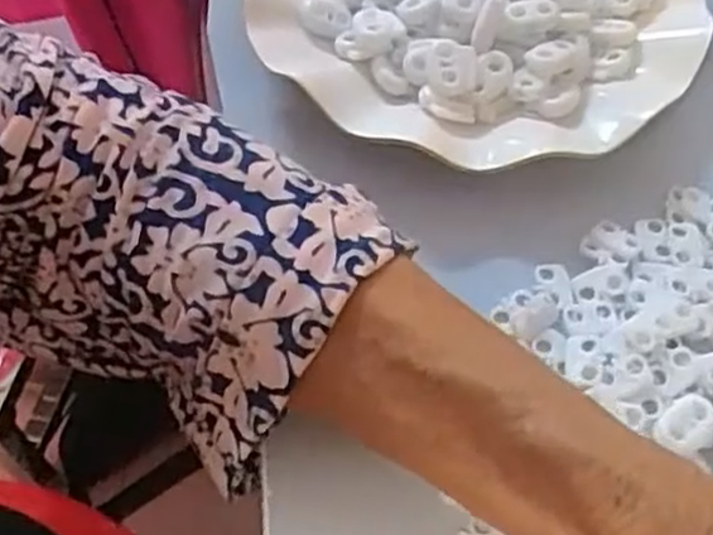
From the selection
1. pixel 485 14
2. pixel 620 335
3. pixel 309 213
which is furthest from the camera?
pixel 485 14

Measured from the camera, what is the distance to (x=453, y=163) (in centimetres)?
30.2

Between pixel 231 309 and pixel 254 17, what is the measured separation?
5.58 inches

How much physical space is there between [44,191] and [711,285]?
22.2 centimetres

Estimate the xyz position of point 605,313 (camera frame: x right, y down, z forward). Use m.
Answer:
(0.086, 0.016, 0.292)

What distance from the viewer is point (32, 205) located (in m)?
0.26

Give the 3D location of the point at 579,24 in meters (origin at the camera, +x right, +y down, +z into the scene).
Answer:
(0.089, -0.097, 0.336)

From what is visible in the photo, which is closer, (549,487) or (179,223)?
(549,487)

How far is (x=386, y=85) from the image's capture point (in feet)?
1.07

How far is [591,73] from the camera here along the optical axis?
333 millimetres

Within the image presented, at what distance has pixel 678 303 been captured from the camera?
0.960ft

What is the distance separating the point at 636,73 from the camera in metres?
0.33

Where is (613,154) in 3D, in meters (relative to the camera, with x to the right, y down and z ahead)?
(0.095, -0.042, 0.310)

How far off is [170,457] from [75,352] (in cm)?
70.4

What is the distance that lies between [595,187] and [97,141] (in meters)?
0.17

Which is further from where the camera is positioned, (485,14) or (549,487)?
(485,14)

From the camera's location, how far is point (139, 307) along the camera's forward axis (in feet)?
0.84

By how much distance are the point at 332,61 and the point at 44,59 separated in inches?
4.40

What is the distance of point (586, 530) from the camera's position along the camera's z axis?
0.646ft

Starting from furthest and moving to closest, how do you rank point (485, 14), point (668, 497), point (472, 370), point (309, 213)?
point (485, 14)
point (309, 213)
point (472, 370)
point (668, 497)

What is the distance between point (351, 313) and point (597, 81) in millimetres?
164

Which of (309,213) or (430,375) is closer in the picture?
(430,375)

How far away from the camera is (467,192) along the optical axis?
0.32 metres
